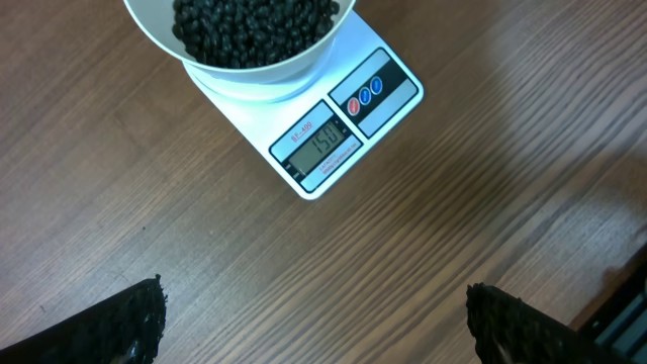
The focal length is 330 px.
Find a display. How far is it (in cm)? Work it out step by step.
Pixel: (327, 140)
Opposite edges: (296, 167), (337, 128)
Span in pixels = sqrt((337 - 296)^2 + (167 - 128)^2) = 57 px
Physical span: about 5.1 cm
Distance = focal length * physical span / span in pixels = 330 * 5.1 / 57 = 29.5 cm
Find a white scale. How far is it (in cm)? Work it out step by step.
Pixel: (313, 119)
Opposite edges: (246, 136), (366, 24)
Span in pixels = sqrt((366 - 246)^2 + (136 - 24)^2) = 164 px
Physical span: about 15.0 cm
Distance = focal length * physical span / span in pixels = 330 * 15.0 / 164 = 30.2 cm
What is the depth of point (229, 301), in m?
0.30
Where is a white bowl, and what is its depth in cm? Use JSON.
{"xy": [154, 16], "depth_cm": 23.5}
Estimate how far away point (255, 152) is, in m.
0.31
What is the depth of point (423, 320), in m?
0.30
